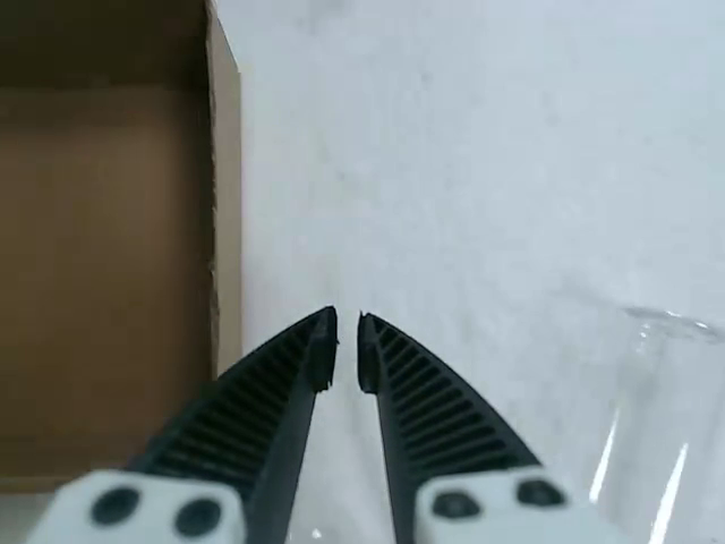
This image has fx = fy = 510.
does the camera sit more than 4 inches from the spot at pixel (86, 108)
yes
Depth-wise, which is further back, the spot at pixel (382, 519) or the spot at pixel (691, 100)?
the spot at pixel (691, 100)
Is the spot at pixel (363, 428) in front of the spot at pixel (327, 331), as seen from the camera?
no
